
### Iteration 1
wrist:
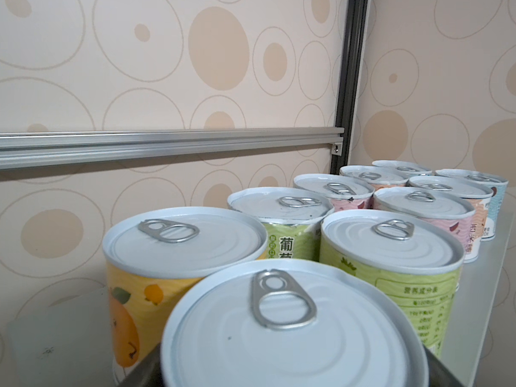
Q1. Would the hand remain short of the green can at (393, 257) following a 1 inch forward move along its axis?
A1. Yes

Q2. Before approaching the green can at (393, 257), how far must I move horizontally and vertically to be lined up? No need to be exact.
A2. 2 inches to the right and 0 inches up


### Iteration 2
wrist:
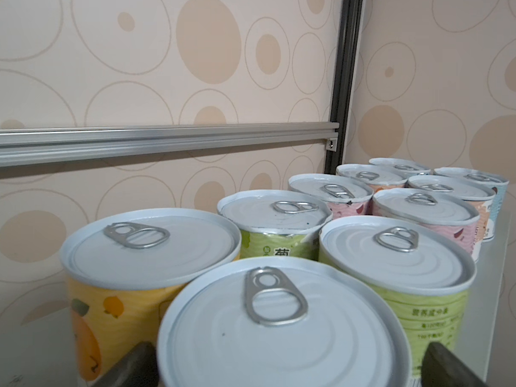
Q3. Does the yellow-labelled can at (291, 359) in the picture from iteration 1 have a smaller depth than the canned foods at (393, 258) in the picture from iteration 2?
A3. Yes

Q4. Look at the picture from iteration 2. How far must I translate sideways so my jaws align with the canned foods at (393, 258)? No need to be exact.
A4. 2 inches to the right

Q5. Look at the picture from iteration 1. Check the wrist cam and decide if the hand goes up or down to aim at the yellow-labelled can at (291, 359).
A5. Up

